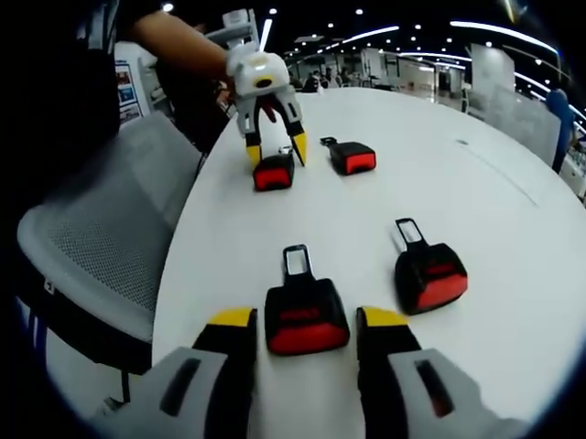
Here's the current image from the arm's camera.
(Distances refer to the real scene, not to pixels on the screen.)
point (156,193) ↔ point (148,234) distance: 0.082 m
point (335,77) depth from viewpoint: 4.385 m
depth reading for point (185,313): 0.139 m
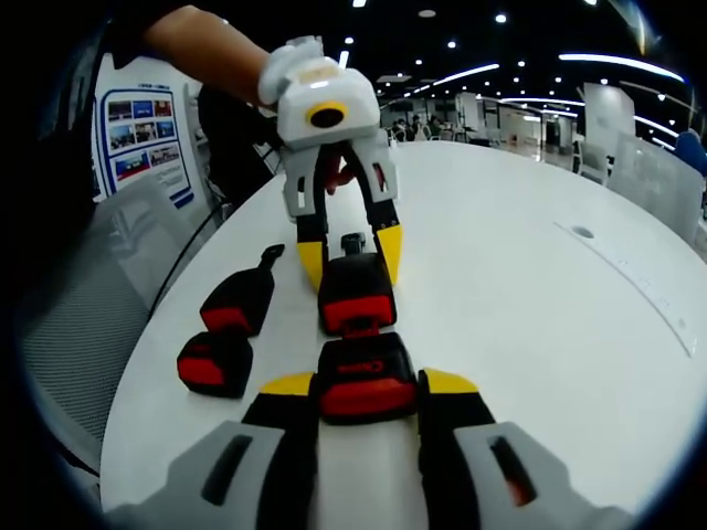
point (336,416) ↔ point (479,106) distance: 6.673 m
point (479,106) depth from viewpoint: 4.259 m
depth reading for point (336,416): 0.099 m
